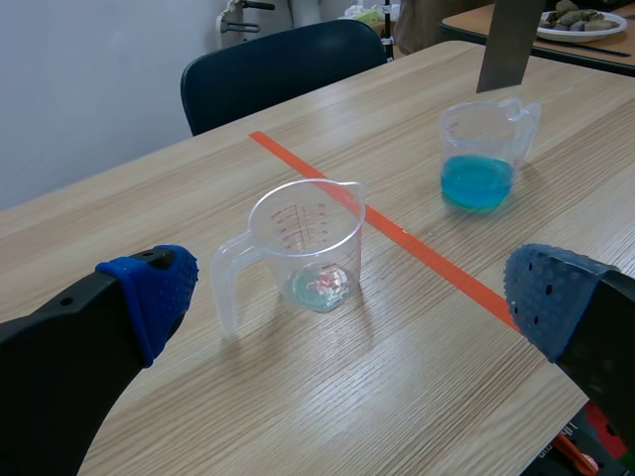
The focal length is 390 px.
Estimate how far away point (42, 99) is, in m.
1.442
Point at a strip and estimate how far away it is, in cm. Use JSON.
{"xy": [481, 295], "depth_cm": 34.0}
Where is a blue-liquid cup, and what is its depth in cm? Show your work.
Position in the image: (468, 173)
Opposite edges: (489, 102), (491, 208)
Apparent size = √((491 - 489)² + (208 - 102)²) = 106 px
Actual size ≈ 11.4 cm
Depth = focal length × actual size / apparent size = 390 × 11.4 / 106 = 41.9 cm
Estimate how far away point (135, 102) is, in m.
1.764
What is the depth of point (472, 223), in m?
0.409
